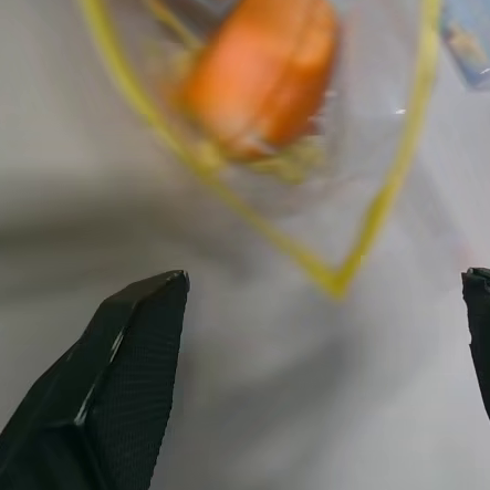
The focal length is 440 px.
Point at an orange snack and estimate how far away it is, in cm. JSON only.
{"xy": [253, 89], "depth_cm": 12.8}
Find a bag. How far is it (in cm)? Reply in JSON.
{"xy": [315, 181], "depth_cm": 16.5}
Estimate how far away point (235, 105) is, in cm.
12.7
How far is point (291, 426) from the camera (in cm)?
11.8
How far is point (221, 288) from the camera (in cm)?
12.0
